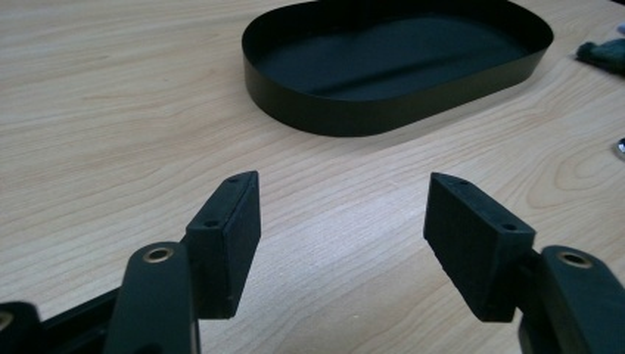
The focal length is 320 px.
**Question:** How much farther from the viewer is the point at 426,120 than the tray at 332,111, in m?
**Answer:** 0.033

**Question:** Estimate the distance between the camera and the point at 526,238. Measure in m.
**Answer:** 0.067

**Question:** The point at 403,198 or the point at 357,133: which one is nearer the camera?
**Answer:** point at 403,198

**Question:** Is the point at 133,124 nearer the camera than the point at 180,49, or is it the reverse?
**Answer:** point at 133,124

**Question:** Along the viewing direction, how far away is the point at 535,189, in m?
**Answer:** 0.200

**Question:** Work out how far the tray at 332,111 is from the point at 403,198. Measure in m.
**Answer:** 0.071

